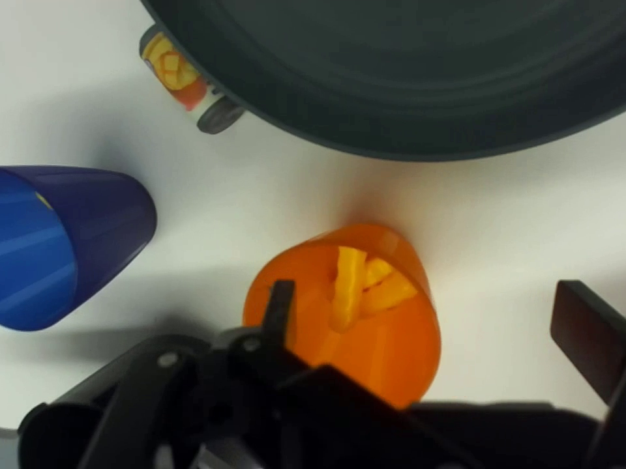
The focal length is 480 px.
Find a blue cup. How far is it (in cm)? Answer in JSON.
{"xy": [10, 255], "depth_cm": 25.3}
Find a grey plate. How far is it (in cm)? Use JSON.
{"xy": [433, 71], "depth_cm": 19.6}
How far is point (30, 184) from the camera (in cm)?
20.3
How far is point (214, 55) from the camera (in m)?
0.189
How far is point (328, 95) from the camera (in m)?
0.197
